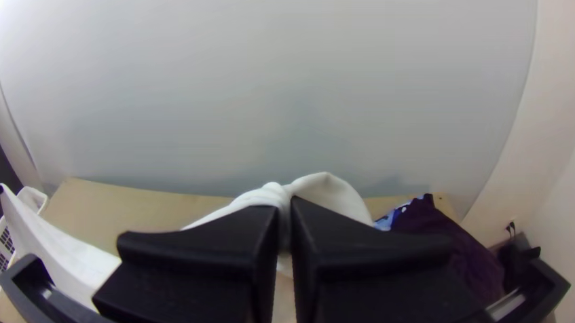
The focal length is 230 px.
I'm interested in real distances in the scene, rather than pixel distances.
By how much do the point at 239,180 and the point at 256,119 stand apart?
0.17 m

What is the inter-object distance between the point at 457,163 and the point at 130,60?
2.783 ft

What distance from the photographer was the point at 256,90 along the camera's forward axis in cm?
41.6

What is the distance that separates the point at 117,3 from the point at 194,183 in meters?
0.46

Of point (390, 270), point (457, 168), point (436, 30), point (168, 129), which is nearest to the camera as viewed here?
point (390, 270)

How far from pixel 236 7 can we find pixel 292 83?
0.17m

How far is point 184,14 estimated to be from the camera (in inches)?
12.49

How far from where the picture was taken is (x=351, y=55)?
372mm

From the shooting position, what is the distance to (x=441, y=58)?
1.182ft

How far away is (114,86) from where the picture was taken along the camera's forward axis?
15.54 inches

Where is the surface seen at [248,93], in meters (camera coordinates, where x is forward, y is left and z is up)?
(0.419, 0.074, 0.127)

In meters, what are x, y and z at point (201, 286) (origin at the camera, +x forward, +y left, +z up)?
(0.038, 0.016, -0.024)

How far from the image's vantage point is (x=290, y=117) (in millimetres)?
452

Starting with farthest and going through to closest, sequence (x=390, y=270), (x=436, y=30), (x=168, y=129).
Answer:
(x=168, y=129) > (x=436, y=30) > (x=390, y=270)

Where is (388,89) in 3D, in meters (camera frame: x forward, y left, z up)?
(0.410, -0.198, 0.138)

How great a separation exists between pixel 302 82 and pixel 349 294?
0.41 metres

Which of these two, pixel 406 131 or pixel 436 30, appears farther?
pixel 406 131

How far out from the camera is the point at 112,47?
339 millimetres

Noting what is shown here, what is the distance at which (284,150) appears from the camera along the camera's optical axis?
500 millimetres

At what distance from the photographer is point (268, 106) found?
0.44 meters

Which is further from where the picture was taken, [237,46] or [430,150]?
[430,150]

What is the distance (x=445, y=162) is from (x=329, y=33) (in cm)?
45.9

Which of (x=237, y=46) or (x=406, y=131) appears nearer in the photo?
(x=237, y=46)
